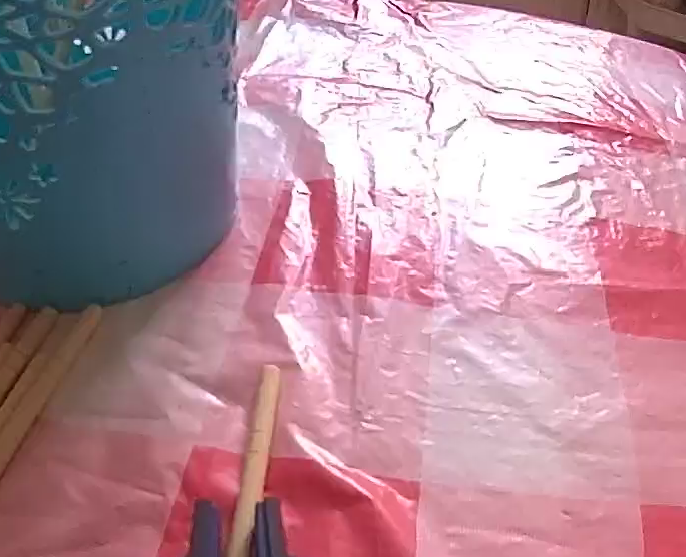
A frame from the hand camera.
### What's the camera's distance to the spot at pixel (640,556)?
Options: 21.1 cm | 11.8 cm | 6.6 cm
11.8 cm

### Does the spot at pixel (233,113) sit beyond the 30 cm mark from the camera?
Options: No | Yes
No

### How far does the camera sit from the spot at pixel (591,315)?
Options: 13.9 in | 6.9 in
6.9 in

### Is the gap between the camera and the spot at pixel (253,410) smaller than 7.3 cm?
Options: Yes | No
No

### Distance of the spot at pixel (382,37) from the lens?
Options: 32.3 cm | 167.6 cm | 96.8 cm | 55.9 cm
32.3 cm

